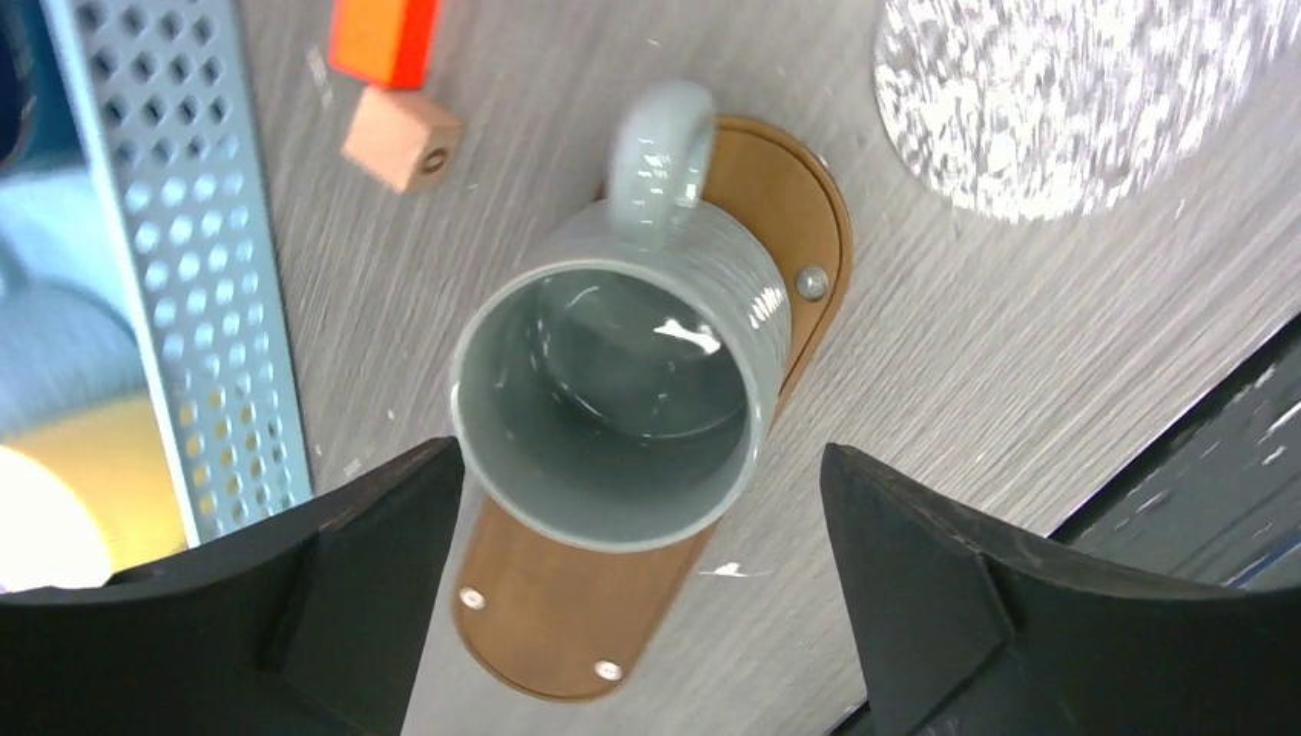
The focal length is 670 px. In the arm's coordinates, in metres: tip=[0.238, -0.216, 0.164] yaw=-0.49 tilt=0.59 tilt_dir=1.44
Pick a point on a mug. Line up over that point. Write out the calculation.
Mug: at (620, 353)
Spot straight below the gripper: (708, 326)
Error right in the picture ≈ -0.036 m
Error up in the picture ≈ -0.013 m
Picture right, in the arm's axes = (cos(yaw), sin(yaw)) = (cos(-0.49), sin(-0.49)) = (0.882, -0.471)
Picture up, in the arm's axes = (-sin(yaw), cos(yaw)) = (0.471, 0.882)
Move = error right × picture right + error up × picture up = -0.036 × (0.882, -0.471) + (-0.013) × (0.471, 0.882) = (-0.038, 0.005) m
Goal = tip + move = (0.238, -0.216) + (-0.038, 0.005) = (0.200, -0.211) m
Length of the move = √((-0.038)² + 0.005²) = 0.038 m
Lined up before the move (within 0.02 m)? 0.038 ≥ 0.02, so no
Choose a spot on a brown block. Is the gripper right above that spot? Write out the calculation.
Brown block: at (404, 134)
Spot straight below the gripper: (708, 326)
Error right in the picture ≈ -0.119 m
Error up in the picture ≈ 0.070 m
Picture right, in the arm's axes = (cos(yaw), sin(yaw)) = (cos(-0.49), sin(-0.49)) = (0.882, -0.471)
Picture up, in the arm's axes = (-sin(yaw), cos(yaw)) = (0.471, 0.882)
Move = error right × picture right + error up × picture up = -0.119 × (0.882, -0.471) + 0.070 × (0.471, 0.882) = (-0.072, 0.118) m
Goal = tip + move = (0.238, -0.216) + (-0.072, 0.118) = (0.166, -0.098) m
Length of the move = √((-0.072)² + 0.118²) = 0.138 m
Lined up (within 0.02 m)? 0.138 ≥ 0.02, so no
